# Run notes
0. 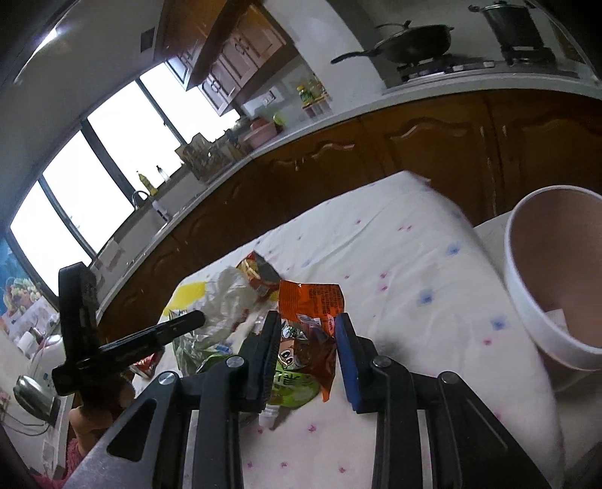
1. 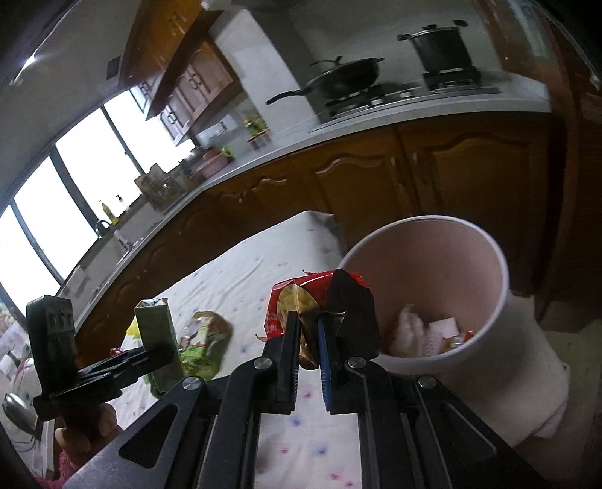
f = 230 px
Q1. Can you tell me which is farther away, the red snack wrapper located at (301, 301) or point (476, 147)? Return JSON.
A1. {"answer": "point (476, 147)"}

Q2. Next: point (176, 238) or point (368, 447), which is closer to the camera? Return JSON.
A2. {"answer": "point (368, 447)"}

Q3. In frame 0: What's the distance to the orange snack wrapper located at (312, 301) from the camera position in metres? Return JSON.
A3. {"answer_m": 0.14}

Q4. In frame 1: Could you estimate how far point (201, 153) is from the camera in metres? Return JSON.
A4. {"answer_m": 1.81}

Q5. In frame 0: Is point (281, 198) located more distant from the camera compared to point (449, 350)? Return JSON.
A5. {"answer": true}

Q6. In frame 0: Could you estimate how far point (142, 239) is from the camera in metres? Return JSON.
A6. {"answer_m": 1.45}

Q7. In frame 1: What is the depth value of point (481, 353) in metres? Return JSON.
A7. {"answer_m": 0.18}

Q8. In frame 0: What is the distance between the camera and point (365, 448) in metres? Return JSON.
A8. {"answer_m": 0.12}

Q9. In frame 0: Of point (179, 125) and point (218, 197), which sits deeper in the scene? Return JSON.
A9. {"answer": "point (179, 125)"}

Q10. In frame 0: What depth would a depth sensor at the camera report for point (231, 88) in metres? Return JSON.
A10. {"answer_m": 1.29}

